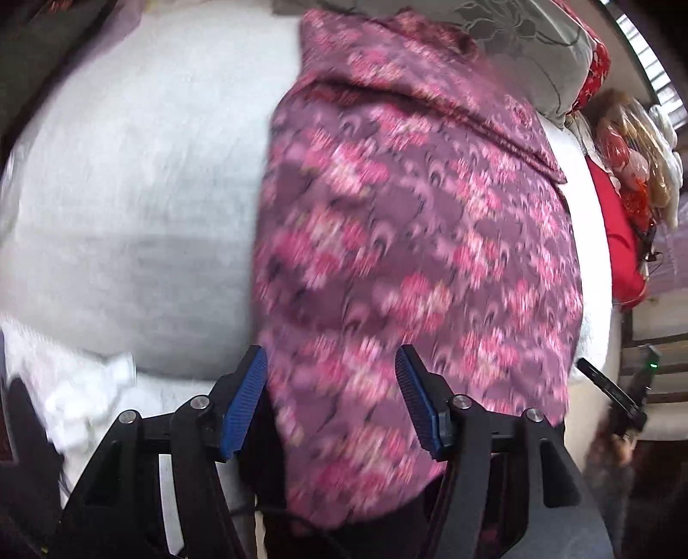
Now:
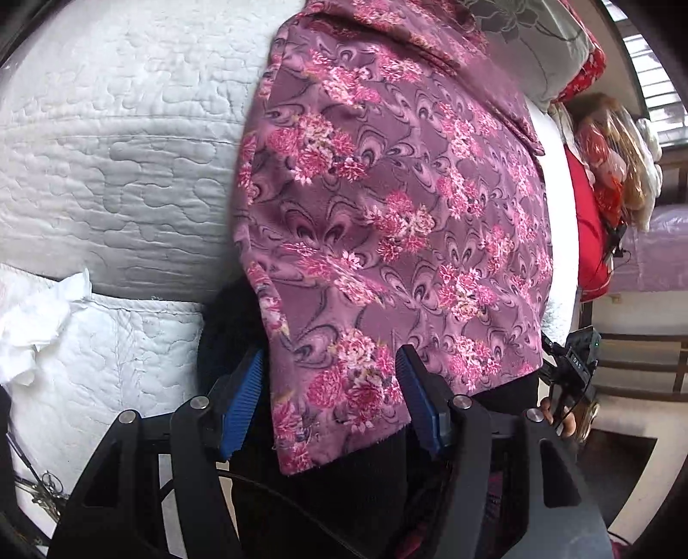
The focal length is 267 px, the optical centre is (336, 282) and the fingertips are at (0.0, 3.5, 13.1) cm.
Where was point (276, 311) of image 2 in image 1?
[292, 420]
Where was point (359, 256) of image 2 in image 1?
[379, 339]
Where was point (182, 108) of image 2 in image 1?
[194, 215]
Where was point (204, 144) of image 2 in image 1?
[220, 254]
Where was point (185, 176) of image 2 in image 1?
[207, 283]
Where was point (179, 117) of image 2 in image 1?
[192, 226]
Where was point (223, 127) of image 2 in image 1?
[234, 235]
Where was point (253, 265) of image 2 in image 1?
[273, 374]
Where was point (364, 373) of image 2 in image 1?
[372, 460]
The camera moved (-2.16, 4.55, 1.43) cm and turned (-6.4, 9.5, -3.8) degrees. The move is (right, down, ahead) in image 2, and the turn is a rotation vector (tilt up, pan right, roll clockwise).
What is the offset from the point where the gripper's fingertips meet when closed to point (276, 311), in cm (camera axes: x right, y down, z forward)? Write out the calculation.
Same point in image 1: (292, 420)
Lens distortion: too large to triangulate
Estimated depth ≈ 12.3 cm
Right of the camera = (x − centre x) × depth / focal length = (276 − 336) × 12.3 / 267 = -2.8 cm
Down from the camera = (y − centre y) × depth / focal length = (311 − 282) × 12.3 / 267 = 1.3 cm
Offset = (right, down, depth) − fingertips = (-2.8, 1.3, 12.3) − (0.0, 3.5, 13.1) = (-2.8, -2.2, -0.8) cm
Between the fingers? no
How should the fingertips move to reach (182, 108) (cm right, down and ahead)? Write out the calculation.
Same point in image 1: (194, 215)
Lens distortion: too large to triangulate
Estimated depth ≈ 13.0 cm
Right of the camera ≈ -10.5 cm
Down from the camera ≈ -11.9 cm
Offset = (right, down, depth) − fingertips = (-10.5, -11.9, 13.0) − (0.0, 3.5, 13.1) = (-10.5, -15.4, -0.1) cm
Between the fingers? no
